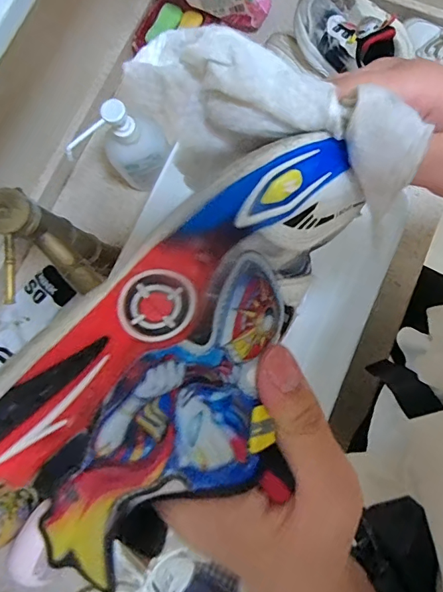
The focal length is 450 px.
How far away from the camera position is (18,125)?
628 millimetres

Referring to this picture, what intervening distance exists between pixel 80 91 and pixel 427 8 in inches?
22.53

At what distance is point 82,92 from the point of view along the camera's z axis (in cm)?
68.9

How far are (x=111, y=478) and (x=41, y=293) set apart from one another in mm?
598

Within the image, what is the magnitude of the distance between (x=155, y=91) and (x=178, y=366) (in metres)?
0.105

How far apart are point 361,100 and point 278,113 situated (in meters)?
0.029

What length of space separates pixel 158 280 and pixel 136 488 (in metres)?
0.067

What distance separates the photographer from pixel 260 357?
17.2 centimetres

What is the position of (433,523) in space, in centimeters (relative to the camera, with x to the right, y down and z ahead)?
(10.8, 11.3, 23.7)

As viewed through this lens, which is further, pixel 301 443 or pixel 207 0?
pixel 207 0

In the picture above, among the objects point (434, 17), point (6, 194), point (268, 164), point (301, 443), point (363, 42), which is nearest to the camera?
point (268, 164)

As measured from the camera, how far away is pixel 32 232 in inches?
18.23

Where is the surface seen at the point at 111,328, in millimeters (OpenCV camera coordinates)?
(-36, 10, 156)

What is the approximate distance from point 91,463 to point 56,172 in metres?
0.637

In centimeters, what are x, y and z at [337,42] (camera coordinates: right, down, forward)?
(15.4, -33.6, 54.9)

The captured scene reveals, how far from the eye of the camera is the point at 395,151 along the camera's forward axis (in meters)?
0.148

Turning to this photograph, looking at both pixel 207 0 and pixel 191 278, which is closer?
pixel 191 278

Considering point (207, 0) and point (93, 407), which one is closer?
point (93, 407)

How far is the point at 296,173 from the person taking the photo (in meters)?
0.151

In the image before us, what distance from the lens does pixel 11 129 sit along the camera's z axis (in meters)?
0.623

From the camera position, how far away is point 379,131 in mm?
146

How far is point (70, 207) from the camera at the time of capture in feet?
2.331

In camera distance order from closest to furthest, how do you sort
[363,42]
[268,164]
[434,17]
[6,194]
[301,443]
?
1. [268,164]
2. [301,443]
3. [6,194]
4. [363,42]
5. [434,17]
